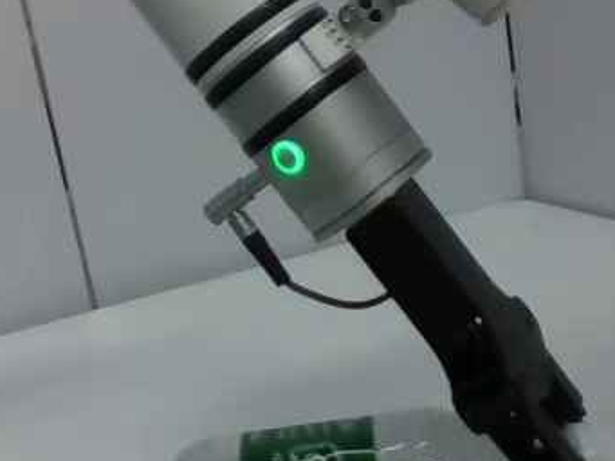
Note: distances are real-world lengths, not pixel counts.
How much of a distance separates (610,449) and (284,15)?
0.213m

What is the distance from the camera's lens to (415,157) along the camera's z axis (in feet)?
1.286

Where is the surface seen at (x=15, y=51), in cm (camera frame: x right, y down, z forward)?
(-21.7, -13.3, 82.1)

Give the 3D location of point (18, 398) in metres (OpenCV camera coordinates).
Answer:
(-0.182, 0.107, 0.694)

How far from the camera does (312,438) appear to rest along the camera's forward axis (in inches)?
16.21

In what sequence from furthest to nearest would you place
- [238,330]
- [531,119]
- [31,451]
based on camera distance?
[531,119] → [238,330] → [31,451]

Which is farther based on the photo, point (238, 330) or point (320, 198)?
point (238, 330)

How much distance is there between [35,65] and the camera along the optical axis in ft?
2.714

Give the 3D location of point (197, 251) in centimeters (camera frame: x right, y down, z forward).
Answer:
(-9.1, 1.7, 90.2)

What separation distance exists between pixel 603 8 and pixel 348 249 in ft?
0.918

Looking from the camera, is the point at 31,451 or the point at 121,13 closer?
the point at 31,451

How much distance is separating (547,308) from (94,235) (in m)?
0.366

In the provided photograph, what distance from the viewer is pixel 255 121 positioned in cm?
38.7

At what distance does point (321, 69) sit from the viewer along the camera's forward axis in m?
0.382

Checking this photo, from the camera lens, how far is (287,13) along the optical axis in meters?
0.386

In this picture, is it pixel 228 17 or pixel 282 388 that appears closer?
pixel 228 17

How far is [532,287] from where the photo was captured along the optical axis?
750mm

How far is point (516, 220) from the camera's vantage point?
3.059 ft

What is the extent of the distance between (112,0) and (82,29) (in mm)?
32

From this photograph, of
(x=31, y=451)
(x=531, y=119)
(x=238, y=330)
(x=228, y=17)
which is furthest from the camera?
(x=531, y=119)

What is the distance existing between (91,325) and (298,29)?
19.58 inches

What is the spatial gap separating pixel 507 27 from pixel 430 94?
0.298 feet

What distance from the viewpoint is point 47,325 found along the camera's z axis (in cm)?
85.1
